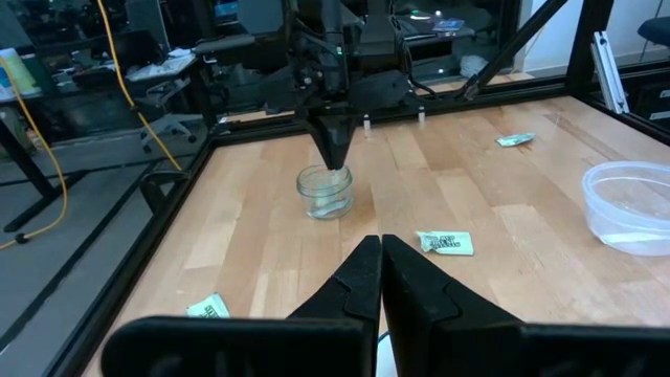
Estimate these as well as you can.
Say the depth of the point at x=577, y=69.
63.5 centimeters
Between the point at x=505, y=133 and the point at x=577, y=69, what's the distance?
23.1 centimeters
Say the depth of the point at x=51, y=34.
294.0 centimeters
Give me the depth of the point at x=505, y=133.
56.5 centimeters
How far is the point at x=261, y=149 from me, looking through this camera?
65.1 centimeters
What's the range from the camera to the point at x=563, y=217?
38.2 centimeters
